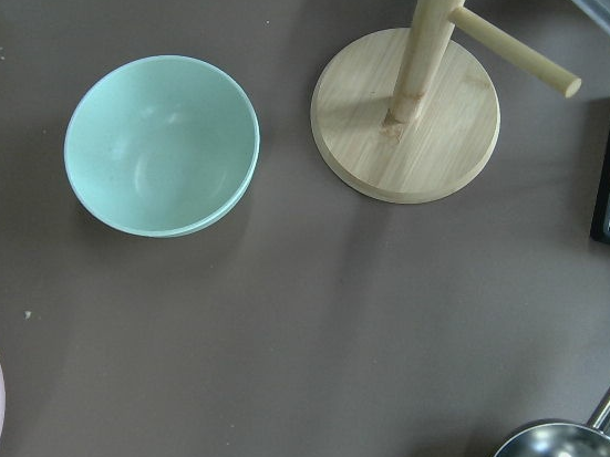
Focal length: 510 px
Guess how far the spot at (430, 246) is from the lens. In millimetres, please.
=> ~389 mm
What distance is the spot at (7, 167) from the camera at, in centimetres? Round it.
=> ~41 cm
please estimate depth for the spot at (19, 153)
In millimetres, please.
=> ~416 mm
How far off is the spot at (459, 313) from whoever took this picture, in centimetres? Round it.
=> ~38 cm
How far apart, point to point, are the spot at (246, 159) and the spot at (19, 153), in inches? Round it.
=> ~8 in
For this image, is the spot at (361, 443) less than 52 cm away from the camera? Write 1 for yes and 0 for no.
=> 1
